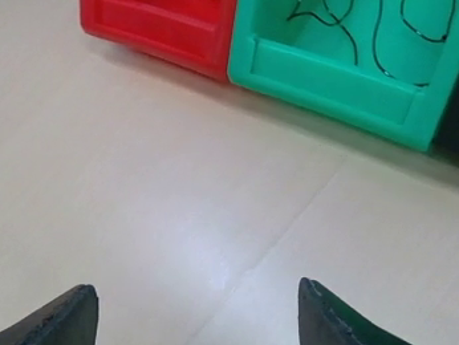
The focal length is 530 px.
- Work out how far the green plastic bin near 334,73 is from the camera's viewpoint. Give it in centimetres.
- about 27.0 centimetres
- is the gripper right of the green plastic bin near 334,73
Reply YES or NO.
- NO
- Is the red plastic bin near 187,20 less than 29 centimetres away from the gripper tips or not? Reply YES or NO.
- YES
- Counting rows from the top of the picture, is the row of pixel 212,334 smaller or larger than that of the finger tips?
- larger
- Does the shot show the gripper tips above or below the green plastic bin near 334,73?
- below
